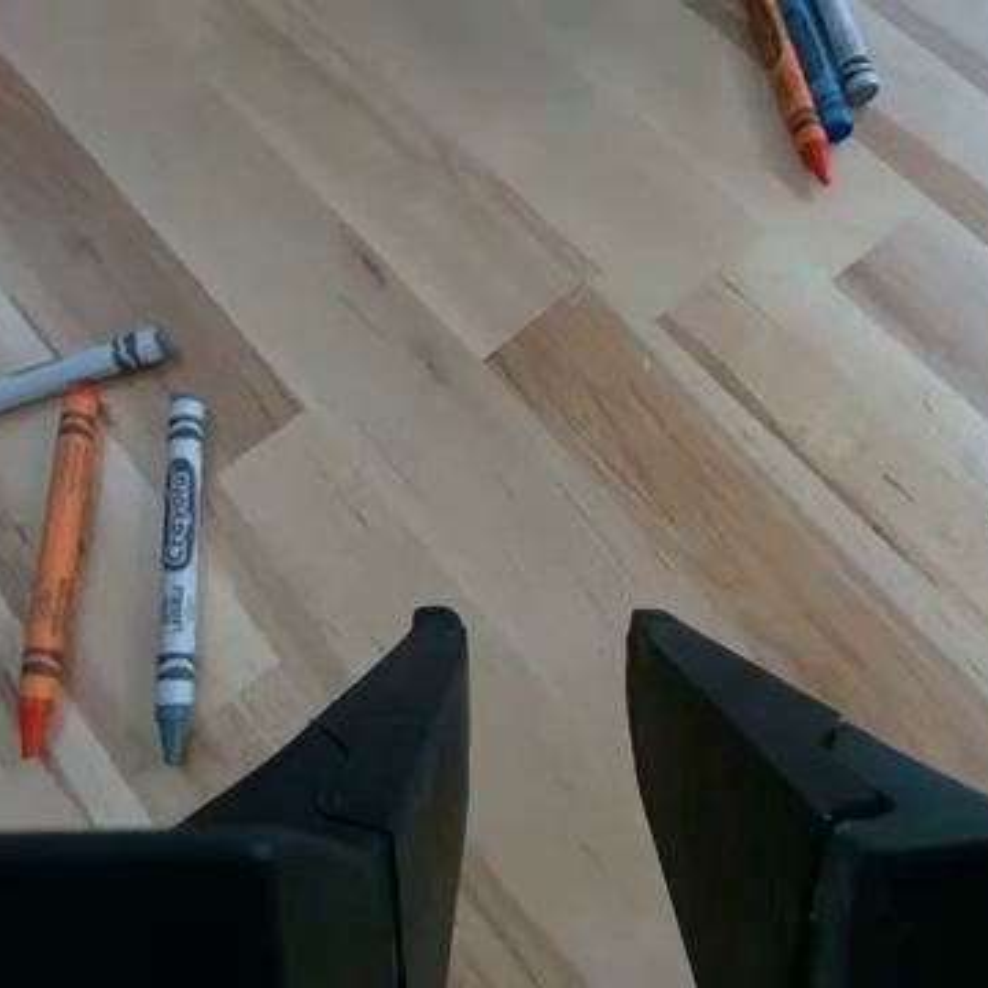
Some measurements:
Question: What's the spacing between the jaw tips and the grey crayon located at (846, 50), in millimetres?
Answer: About 244 millimetres from the grey crayon located at (846, 50).

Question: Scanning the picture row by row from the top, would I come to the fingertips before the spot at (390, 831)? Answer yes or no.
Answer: Yes.

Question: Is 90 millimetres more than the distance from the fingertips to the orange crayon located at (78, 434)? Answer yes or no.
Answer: no

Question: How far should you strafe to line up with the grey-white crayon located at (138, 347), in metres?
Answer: Best guess: 0.100 metres left.

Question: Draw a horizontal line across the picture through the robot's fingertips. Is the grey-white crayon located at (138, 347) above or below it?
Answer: In the picture, the grey-white crayon located at (138, 347) is above the robot's fingertips.

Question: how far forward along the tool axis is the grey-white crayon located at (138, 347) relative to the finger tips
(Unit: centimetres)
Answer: Estimated 13.7 centimetres.

